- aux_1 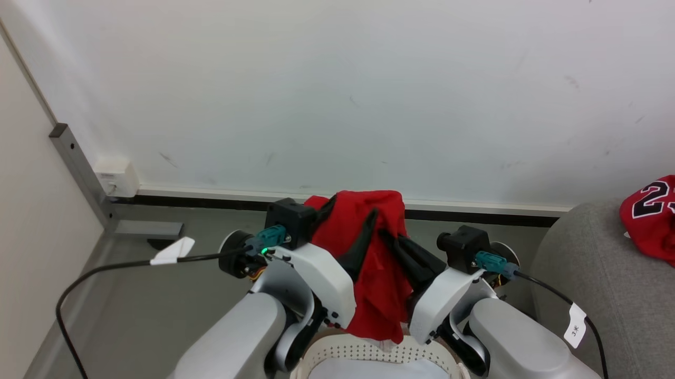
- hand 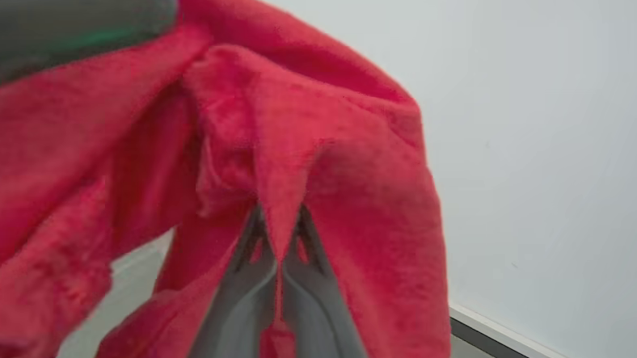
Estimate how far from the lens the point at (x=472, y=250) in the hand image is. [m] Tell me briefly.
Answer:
The point at (x=472, y=250) in the hand image sits about 0.498 m away.
